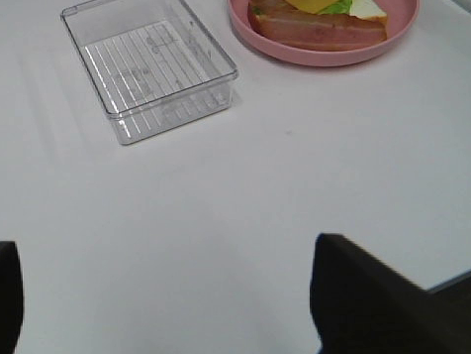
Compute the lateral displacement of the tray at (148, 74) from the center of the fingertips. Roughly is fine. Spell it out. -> left: one centimetre
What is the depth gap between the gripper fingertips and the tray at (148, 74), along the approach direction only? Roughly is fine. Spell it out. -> forty-three centimetres
